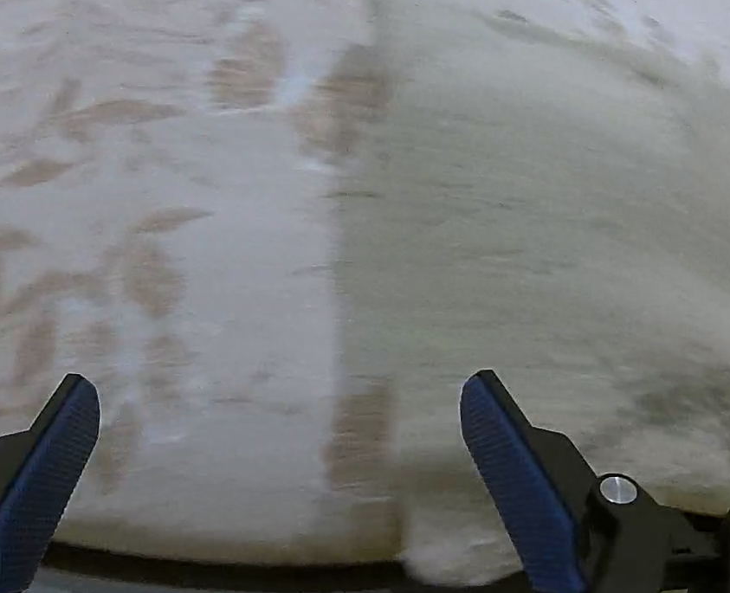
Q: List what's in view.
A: Leaf-patterned fabric, plain pale fabric, two gripper fingers
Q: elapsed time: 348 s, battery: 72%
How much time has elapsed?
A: The elapsed time is 348 s.
Q: How far away from the viewer does the point at column 579, row 248 sit, in cm?
A: 25.4
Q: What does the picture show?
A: A gripper with two blue-padded fingers is over pale fabric, with a brown leaf pattern on the left and a plain greenish-grey area on the right.
Q: Find the real distance, not the image one, between point column 91, row 30 and the point at column 101, row 91. Use cm.
A: 5.3
Q: Checking: how far is the point at column 101, row 91 from my camera right now, in cm?
A: 24.2
